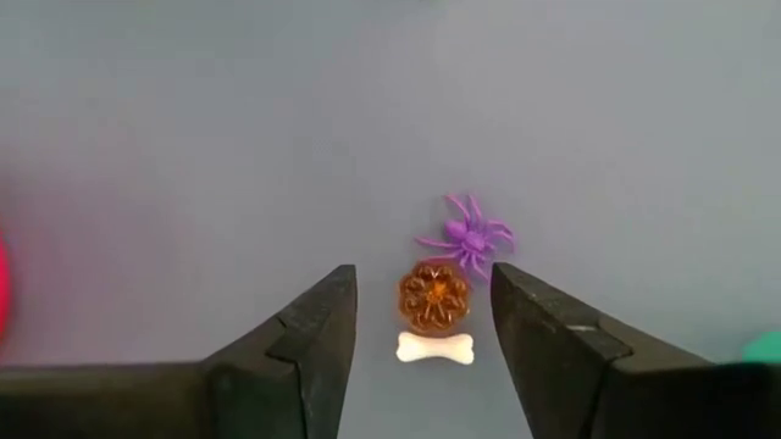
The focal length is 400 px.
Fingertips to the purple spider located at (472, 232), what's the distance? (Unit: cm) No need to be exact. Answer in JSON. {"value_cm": 4}
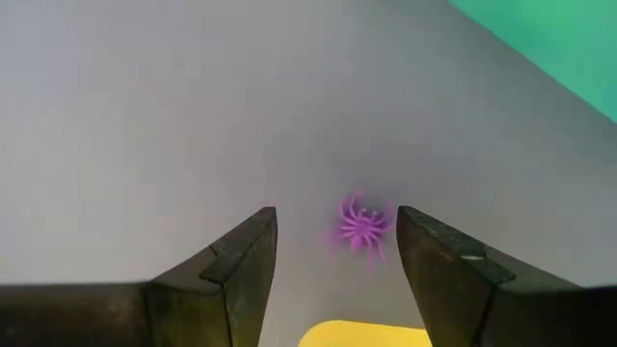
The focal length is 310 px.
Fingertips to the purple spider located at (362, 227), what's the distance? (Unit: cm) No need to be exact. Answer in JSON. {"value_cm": 3}
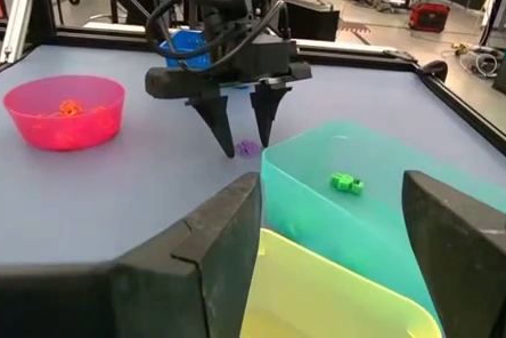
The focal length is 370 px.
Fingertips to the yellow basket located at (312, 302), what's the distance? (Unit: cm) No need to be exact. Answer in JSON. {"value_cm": 15}
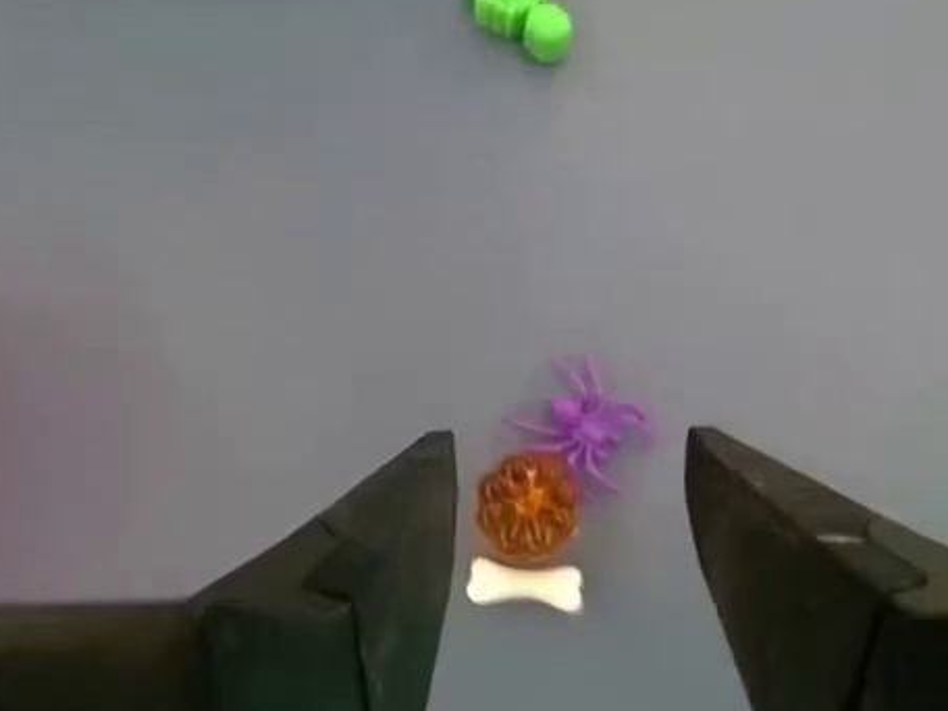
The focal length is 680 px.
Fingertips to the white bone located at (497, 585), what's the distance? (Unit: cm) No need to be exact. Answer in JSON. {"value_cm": 6}
